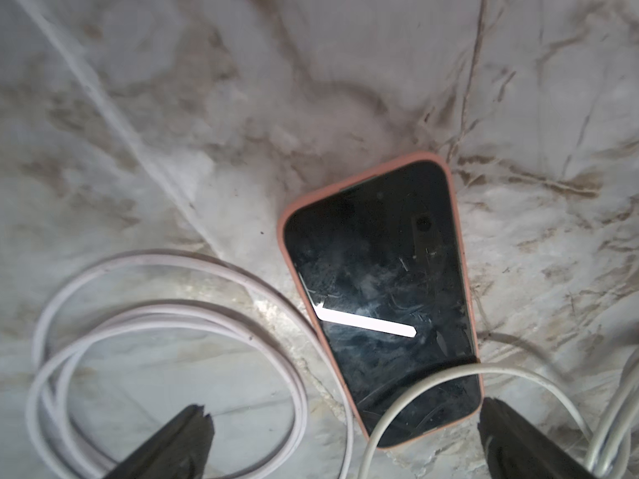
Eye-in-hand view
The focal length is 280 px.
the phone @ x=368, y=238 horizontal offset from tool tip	1 centimetre right.
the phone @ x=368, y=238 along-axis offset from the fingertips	4 centimetres.
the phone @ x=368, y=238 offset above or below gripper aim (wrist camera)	4 centimetres up.
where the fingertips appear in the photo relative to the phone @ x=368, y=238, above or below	Below.
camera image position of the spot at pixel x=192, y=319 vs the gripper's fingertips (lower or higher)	Higher.
